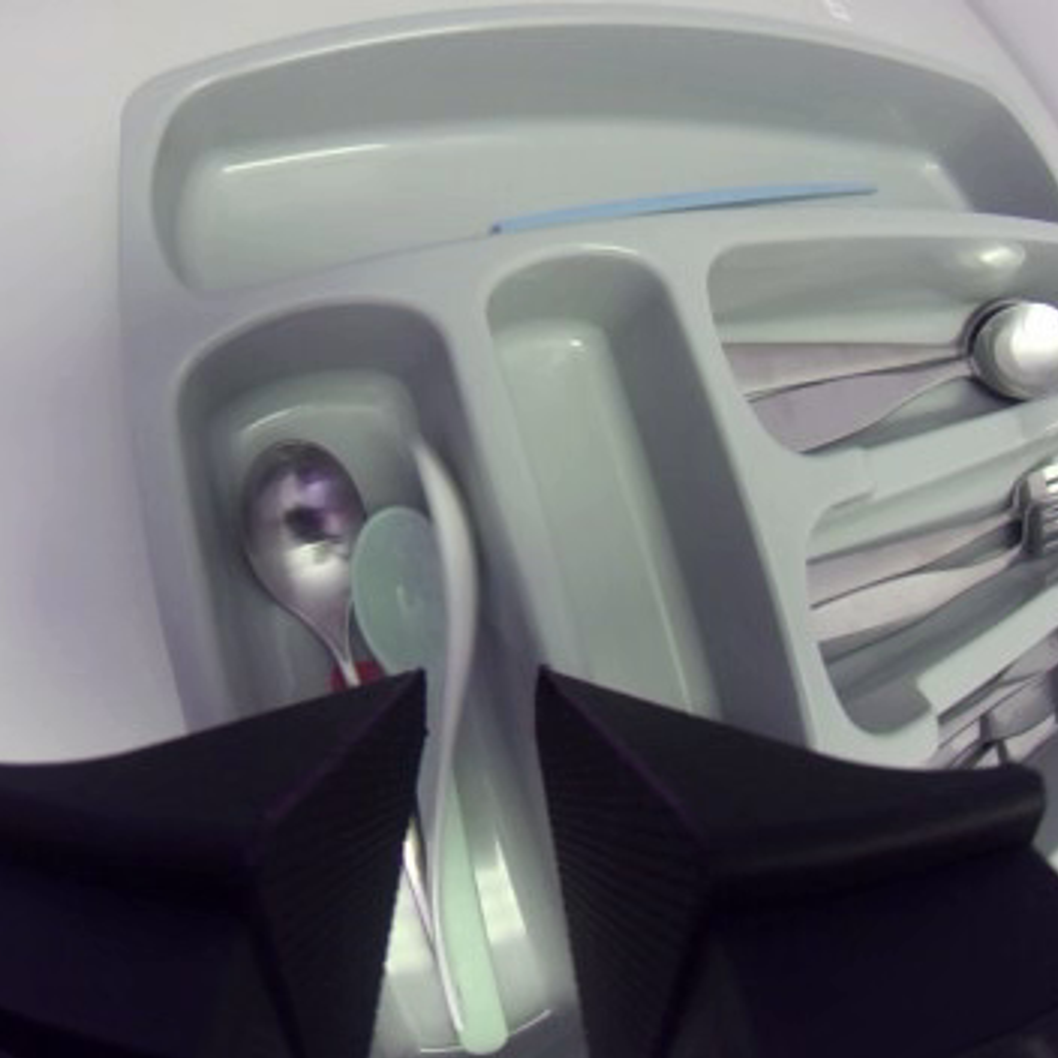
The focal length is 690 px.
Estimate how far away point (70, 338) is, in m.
0.157
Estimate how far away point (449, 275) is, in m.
0.137
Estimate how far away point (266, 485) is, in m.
0.145
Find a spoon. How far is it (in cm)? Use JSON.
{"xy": [299, 491], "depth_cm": 14.6}
